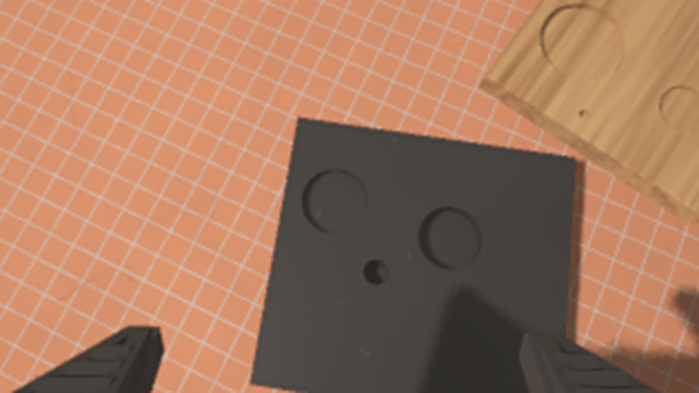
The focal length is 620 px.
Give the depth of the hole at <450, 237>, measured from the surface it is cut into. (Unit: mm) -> about 8 mm
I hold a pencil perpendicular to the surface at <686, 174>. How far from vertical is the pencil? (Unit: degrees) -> about 0°
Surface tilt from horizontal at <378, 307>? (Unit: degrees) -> about 0°
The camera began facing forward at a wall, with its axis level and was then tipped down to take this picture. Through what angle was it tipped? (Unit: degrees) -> about 76°
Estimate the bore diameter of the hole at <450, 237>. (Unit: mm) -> about 25 mm
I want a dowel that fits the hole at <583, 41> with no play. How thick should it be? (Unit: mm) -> about 36 mm
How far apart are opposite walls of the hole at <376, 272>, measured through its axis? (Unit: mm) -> about 10 mm
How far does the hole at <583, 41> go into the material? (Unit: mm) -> about 4 mm
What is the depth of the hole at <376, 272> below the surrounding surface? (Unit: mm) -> about 10 mm
